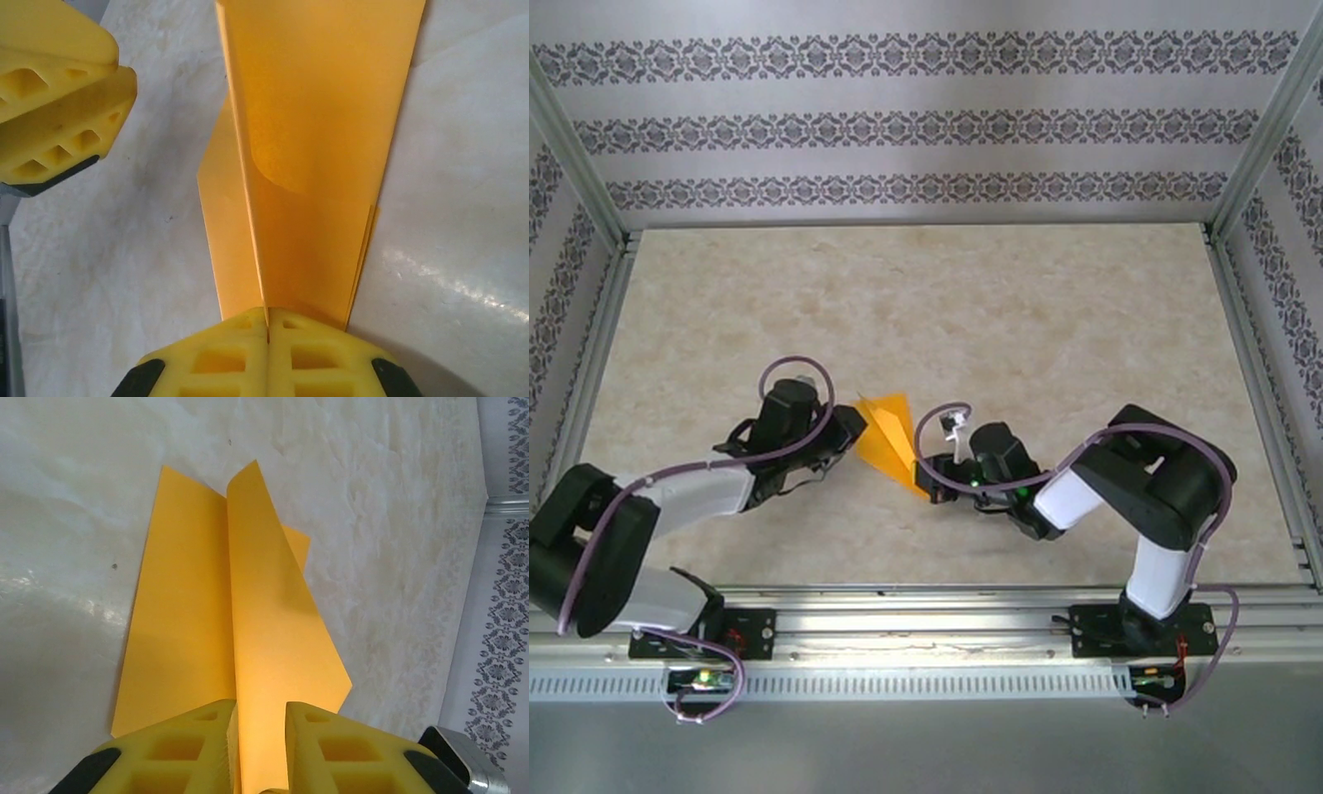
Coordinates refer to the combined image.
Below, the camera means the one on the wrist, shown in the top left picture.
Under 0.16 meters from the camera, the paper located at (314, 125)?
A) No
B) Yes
B
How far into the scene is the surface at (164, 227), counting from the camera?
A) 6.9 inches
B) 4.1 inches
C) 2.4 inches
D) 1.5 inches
A
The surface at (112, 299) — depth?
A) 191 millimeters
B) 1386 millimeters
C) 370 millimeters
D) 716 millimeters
A
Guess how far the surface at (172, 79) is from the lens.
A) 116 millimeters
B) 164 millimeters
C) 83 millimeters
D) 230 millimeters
D
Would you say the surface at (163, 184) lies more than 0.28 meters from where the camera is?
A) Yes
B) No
B
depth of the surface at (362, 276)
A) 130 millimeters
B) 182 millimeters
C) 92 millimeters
C
